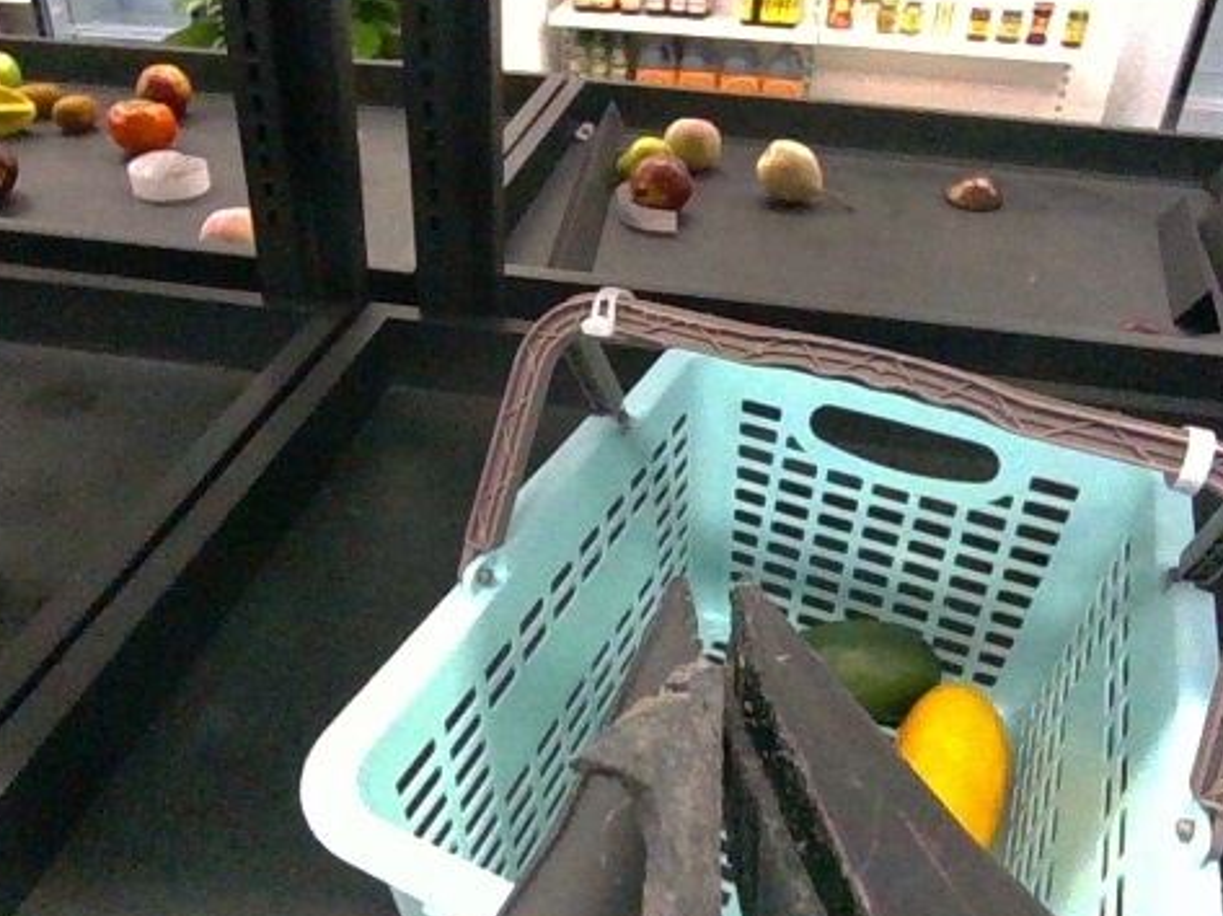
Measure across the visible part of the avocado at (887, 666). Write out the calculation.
True size: about 5.9 cm
Endpoints: (843, 622), (918, 697)
Size in pixels = sqrt((918 - 843)^2 + (697 - 622)^2) = 106 px
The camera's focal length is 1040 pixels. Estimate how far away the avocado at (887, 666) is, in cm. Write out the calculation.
Depth = focal length * true size / size in pixels = 1040 * 5.9 / 106 = 57.9 cm
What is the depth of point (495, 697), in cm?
44.3
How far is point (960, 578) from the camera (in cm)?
60.8
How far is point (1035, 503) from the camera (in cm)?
57.4
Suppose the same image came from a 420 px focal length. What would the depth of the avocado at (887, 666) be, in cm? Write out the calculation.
Depth = focal length * true size / size in pixels = 420 * 5.9 / 106 = 23.4 cm
